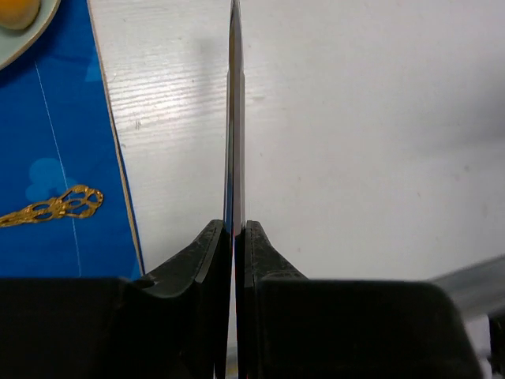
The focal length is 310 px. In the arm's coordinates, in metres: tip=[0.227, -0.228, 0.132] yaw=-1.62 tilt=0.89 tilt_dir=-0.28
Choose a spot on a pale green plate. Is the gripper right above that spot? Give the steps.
Pale green plate: at (14, 41)
Where the gripper would land: (202, 208)
Gap right in the image ≈ -0.129 m
Gap up in the image ≈ 0.116 m
Image right, in the arm's axes = (cos(yaw), sin(yaw)) = (cos(-1.62), sin(-1.62)) = (-0.049, -0.999)
Image up, in the arm's axes = (-sin(yaw), cos(yaw)) = (0.999, -0.049)
Move = gap right × image right + gap up × image up = -0.129 × (-0.049, -0.999) + 0.116 × (0.999, -0.049) = (0.122, 0.123) m
Goal = tip + move = (0.227, -0.228) + (0.122, 0.123) = (0.349, -0.105) m
Length of the move = √(0.122² + 0.123²) = 0.173 m
Lined up (within 0.02 m)? 0.173 ≥ 0.02, so no
